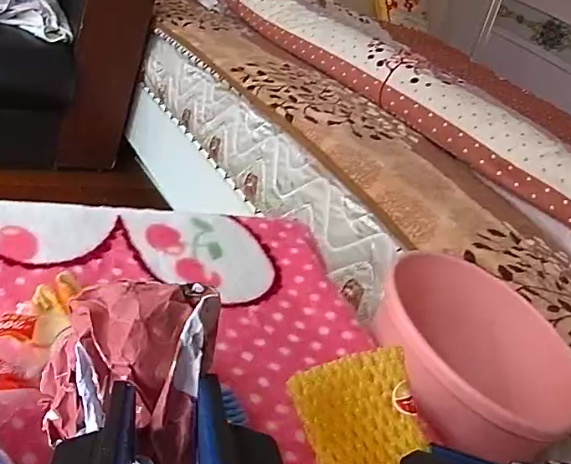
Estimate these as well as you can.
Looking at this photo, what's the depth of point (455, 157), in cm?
92.1 cm
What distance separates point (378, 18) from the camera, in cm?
227.0 cm
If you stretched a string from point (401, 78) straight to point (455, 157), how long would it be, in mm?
199 mm
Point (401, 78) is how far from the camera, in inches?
39.2 in
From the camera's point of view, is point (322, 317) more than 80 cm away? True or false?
false
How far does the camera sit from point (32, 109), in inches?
46.5 in
